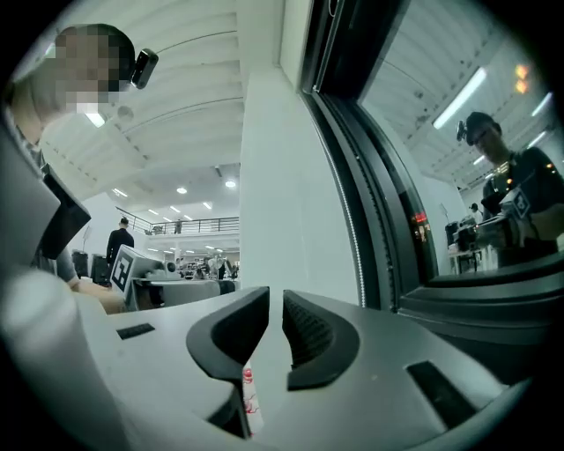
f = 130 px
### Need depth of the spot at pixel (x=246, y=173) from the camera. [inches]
12.3 inches

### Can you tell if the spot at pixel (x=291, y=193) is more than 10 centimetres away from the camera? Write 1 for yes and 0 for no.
1

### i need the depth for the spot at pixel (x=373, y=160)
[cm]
27.2 centimetres

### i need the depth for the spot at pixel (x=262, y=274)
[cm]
25.2 centimetres

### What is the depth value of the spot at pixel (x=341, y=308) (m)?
0.069 metres

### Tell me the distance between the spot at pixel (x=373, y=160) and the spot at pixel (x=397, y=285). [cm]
28.9 centimetres

